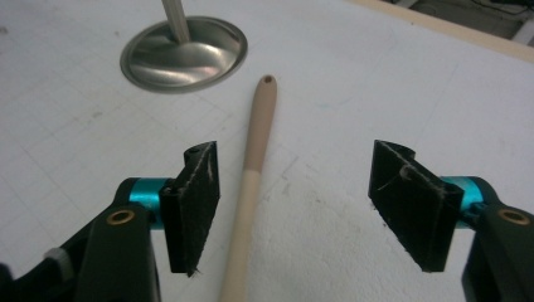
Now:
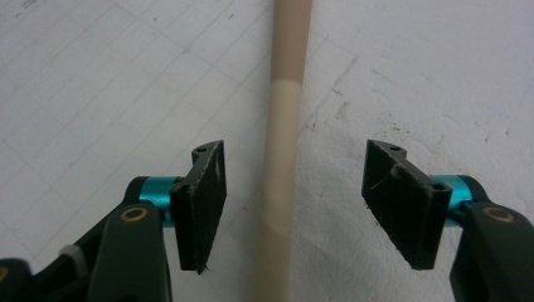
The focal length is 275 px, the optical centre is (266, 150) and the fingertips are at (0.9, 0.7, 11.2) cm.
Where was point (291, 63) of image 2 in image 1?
[256, 159]
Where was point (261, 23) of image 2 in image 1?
[241, 134]
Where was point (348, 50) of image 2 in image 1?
[292, 152]
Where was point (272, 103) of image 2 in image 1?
[243, 183]
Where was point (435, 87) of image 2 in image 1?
[342, 176]
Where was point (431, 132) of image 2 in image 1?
[339, 204]
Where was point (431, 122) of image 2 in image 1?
[339, 198]
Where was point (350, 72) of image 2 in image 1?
[293, 165]
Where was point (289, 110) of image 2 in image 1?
[252, 187]
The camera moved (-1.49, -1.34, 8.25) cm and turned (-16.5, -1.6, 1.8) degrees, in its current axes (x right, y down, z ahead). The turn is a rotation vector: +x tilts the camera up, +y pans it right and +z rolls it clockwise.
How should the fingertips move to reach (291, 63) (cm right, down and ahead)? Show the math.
In image 1: (256, 159)
Lens distortion: small
Corrected for the turn = (256, 159) rotated by (16.5, 1.6, -1.8) degrees = (263, 78)
Shift in x = 263 - 291 = -28 px
Pixels from centre = 263 - 266 = -3 px
Depth = (focal length × move right - pixels from centre × move ahead) / shift = (275 × (-1.49) - (-3) × 8.25) / (-28) = (-409.75 - (-24.75)) / (-28) = -385 / (-28) = 13.8 cm
Right of the camera = (x - centre x) × depth / focal length = (291 - 266) × 13.8 / 275 = 1.3 cm
Down from the camera = (y - centre y) × depth / focal length = (63 - 150) × 13.8 / 275 = -4.4 cm
From the fingertips = (right, down, depth) - fingertips = (1.3, -4.4, 13.8) - (0.9, 0.7, 11.2) = (0.4, -5.1, 2.6) cm
Would the fingertips close on that exact spot? no
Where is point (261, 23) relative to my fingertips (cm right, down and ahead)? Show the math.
In image 1: (241, 134)
Lens distortion: small
Corrected for the turn = (241, 134) rotated by (16.5, 1.6, -1.8) degrees = (246, 52)
Shift in y = 52 - 23 = 29 px
Pixels from centre = 52 - 150 = -98 px
Depth = (focal length × move down - pixels from centre × move ahead) / shift = (275 × (-1.34) - (-98) × 8.25) / 29 = (-368.5 - (-808.5)) / 29 = 440 / 29 = 15.2 cm
Right of the camera = (x - centre x) × depth / focal length = (261 - 266) × 15.2 / 275 = -0.3 cm
Down from the camera = (y - centre y) × depth / focal length = (23 - 150) × 15.2 / 275 = -7.0 cm
From the fingertips = (right, down, depth) - fingertips = (-0.3, -7.0, 15.2) - (0.9, 0.7, 11.2) = (-1.2, -7.7, 4.0) cm
Would the fingertips close on that exact spot? no
